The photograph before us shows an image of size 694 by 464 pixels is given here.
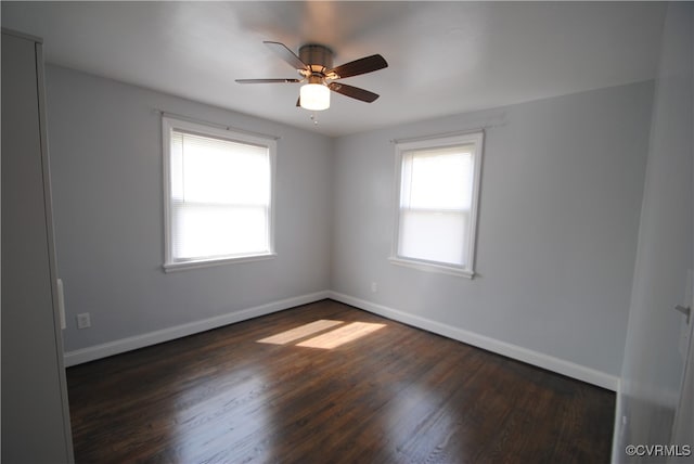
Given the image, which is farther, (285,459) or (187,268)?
(187,268)

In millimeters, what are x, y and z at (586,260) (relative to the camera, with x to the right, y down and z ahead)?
(2032, 244, 2469)

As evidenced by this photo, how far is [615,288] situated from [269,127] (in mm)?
3809

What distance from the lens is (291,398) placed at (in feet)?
7.07

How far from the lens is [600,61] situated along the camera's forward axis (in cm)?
194

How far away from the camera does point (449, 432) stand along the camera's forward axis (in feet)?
6.17

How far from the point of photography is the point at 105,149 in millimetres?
2518

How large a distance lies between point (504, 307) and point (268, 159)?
10.3 feet

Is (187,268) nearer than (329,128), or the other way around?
(187,268)

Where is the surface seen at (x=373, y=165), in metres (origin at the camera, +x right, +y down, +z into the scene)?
(0.36, -0.90, 3.93)

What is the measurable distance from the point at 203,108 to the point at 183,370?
2.53 meters

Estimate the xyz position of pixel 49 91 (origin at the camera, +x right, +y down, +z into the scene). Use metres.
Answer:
(-2.28, -1.08, 2.23)

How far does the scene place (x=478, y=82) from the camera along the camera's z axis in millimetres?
2354

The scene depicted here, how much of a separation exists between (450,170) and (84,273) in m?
3.64

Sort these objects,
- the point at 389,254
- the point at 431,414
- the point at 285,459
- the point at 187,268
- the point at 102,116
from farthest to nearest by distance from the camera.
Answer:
the point at 389,254
the point at 187,268
the point at 102,116
the point at 431,414
the point at 285,459

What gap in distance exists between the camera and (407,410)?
208cm

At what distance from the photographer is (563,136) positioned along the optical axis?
2527 mm

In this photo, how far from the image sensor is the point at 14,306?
1.06m

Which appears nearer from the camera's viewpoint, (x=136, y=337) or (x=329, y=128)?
(x=136, y=337)

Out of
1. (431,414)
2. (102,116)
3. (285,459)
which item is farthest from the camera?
(102,116)

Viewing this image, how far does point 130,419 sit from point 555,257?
350 cm

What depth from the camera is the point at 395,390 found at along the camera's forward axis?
2.30m

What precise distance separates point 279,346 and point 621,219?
3.19m
